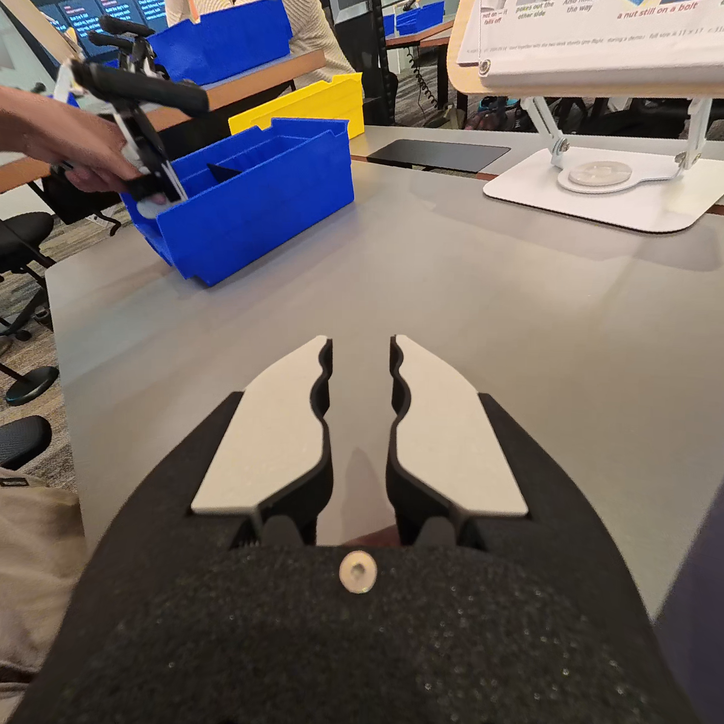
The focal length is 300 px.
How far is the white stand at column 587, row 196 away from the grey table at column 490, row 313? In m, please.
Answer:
0.224 m
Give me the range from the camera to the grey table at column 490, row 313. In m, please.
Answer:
0.274 m
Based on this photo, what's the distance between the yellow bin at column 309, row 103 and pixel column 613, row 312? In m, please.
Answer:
0.671 m
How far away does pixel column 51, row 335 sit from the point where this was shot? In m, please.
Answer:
1.918 m
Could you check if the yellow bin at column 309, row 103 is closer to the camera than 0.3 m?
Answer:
No
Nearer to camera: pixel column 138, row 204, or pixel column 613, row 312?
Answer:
Pixel column 613, row 312
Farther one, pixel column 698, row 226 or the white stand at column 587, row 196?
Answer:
The white stand at column 587, row 196
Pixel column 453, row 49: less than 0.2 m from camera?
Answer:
No
